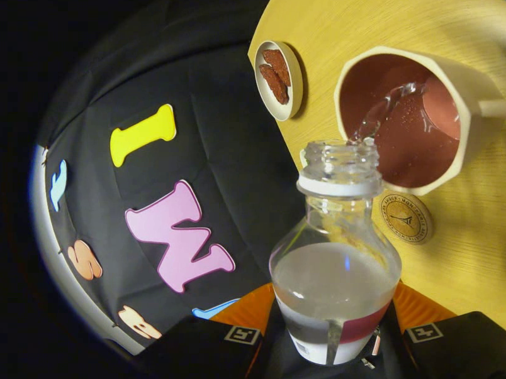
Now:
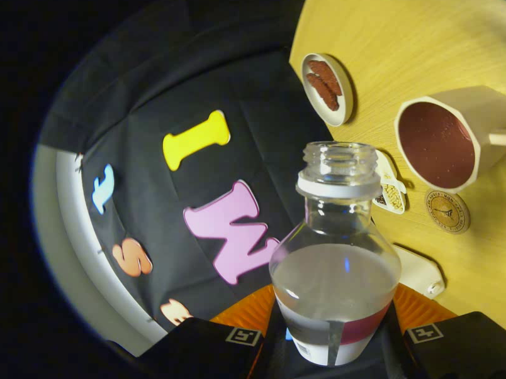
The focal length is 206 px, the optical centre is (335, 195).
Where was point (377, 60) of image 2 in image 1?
[334, 43]
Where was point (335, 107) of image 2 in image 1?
[284, 99]
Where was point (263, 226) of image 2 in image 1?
[206, 231]
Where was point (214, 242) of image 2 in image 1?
[157, 247]
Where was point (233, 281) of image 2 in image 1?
[179, 290]
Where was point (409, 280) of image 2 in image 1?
hidden
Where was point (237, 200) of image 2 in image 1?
[179, 201]
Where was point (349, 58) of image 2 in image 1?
[304, 44]
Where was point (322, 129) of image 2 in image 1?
[271, 125]
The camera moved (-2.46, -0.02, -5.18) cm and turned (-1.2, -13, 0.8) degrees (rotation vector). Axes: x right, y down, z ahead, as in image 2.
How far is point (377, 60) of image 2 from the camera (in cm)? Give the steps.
In image 1: (334, 43)
Lens distortion: too large to triangulate
Depth by eye ≈ 24.6 cm
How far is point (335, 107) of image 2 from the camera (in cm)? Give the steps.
In image 1: (284, 99)
Lens distortion: too large to triangulate
Depth by eye ≈ 43.8 cm
